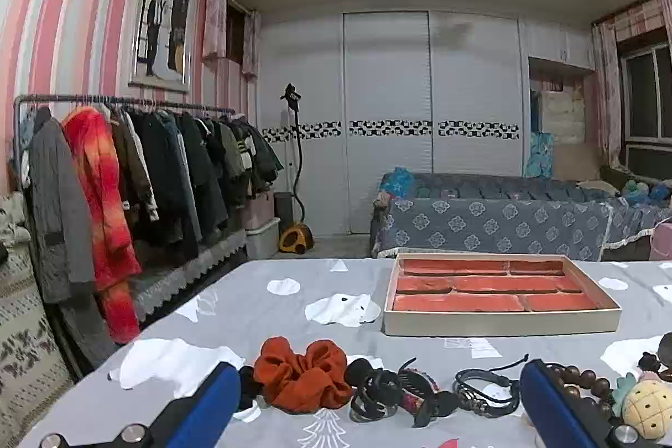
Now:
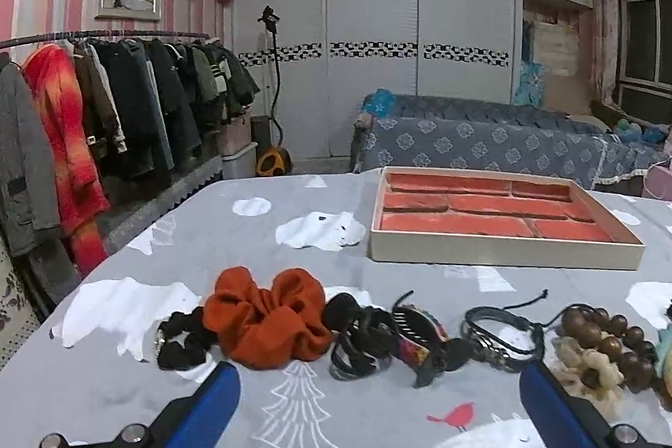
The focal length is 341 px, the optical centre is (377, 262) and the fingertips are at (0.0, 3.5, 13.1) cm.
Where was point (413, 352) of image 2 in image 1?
[413, 401]
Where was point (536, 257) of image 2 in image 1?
[523, 327]
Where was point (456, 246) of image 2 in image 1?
[455, 321]
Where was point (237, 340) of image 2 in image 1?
[278, 392]
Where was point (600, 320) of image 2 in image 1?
[570, 375]
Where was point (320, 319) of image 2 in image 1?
[343, 378]
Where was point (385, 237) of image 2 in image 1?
[396, 316]
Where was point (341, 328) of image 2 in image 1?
[359, 384]
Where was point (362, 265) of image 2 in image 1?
[377, 339]
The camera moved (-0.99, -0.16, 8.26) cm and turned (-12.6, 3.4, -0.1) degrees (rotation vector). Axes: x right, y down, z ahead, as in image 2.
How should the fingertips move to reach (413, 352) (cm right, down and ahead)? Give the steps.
Match in image 1: (413, 401)
Lens distortion: too large to triangulate
Estimated depth ≈ 22.0 cm
Right of the camera = (x - centre x) * depth / focal length = (413 - 377) * 22.0 / 341 = 2.3 cm
Down from the camera = (y - centre y) * depth / focal length = (352 - 262) * 22.0 / 341 = 5.8 cm
From the fingertips = (right, down, depth) - fingertips = (2.3, 5.8, 22.0) - (0.0, 3.5, 13.1) = (2.3, 2.3, 8.9) cm
Is that point where the fingertips would close? no
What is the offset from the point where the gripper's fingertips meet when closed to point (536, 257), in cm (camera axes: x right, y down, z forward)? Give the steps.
Match in image 1: (523, 327)
Lens distortion: small
Corrected for the turn = (523, 327) rotated by (12.6, -3.4, 0.1) degrees = (497, 251)
Disparity in x = 497 - 536 = -39 px
Pixels from centre = 497 - 377 = 120 px
Depth = (focal length * move right - pixels from centre * move ahead) / disparity = (341 * (-0.99) - 120 * 8.26) / (-39) = (-337.59 - 991.2) / (-39) = -1328.79 / (-39) = 34.1 cm
Right of the camera ≈ 17.1 cm
Down from the camera ≈ -0.5 cm
From the fingertips = (right, down, depth) - fingertips = (17.1, -0.5, 34.1) - (0.0, 3.5, 13.1) = (17.1, -4.0, 21.0) cm
Is that point where the fingertips would close? no
